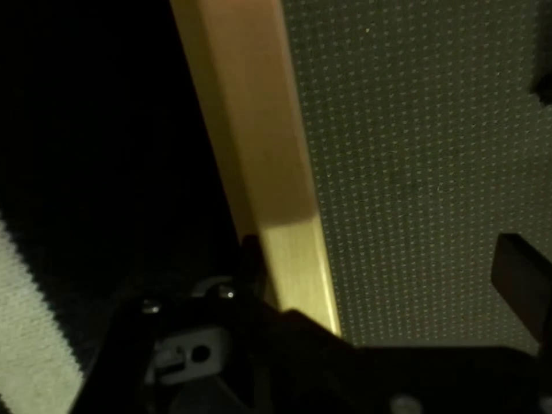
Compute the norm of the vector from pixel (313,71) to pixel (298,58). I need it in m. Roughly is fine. 0.04 m
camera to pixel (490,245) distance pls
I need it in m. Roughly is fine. 0.99 m
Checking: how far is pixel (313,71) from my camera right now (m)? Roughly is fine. 0.79 m
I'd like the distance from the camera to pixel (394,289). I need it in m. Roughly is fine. 1.03 m
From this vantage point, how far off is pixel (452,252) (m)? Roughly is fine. 0.99 m
